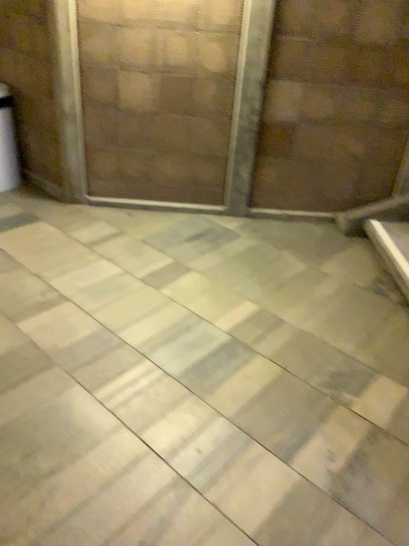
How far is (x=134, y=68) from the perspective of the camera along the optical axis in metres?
2.91

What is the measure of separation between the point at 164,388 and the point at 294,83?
212 centimetres

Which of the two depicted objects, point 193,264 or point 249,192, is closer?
point 193,264

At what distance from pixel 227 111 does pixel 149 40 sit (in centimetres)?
65

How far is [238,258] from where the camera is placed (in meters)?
2.89

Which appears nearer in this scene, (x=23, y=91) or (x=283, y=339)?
(x=283, y=339)

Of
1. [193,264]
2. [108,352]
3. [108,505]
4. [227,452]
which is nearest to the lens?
[108,505]

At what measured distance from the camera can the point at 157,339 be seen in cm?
217

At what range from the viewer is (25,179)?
12.0 feet

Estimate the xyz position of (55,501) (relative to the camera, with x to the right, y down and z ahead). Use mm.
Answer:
(-474, 748, 1458)

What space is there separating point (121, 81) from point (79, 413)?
7.00 ft

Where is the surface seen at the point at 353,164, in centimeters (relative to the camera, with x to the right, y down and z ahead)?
(105, -72, 319)

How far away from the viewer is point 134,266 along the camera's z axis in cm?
272

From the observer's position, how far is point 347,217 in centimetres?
334

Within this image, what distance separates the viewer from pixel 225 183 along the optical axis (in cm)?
330

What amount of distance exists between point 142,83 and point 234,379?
2016mm

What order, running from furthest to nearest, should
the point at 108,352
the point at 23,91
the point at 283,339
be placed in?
the point at 23,91 > the point at 283,339 > the point at 108,352

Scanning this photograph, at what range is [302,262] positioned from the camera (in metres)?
2.90

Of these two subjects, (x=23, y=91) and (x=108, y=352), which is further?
(x=23, y=91)

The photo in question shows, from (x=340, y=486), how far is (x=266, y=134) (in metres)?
2.26

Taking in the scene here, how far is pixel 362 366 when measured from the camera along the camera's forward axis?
211cm

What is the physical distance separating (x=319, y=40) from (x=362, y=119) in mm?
581

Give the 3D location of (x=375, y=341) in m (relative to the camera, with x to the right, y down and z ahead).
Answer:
(0.85, 0.37, 2.28)
